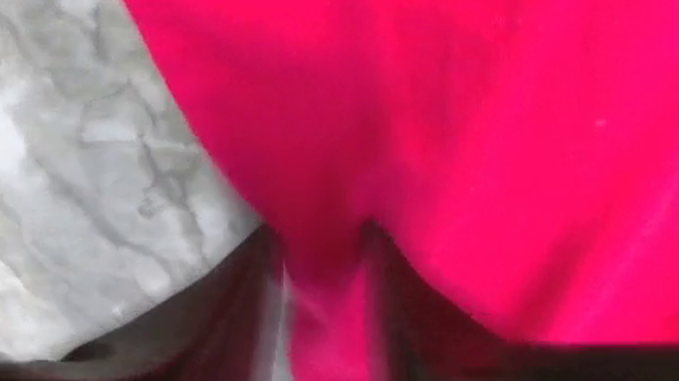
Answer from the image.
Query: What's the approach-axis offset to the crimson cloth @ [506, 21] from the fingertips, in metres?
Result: 0.019 metres
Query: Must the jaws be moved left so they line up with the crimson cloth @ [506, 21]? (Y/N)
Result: N
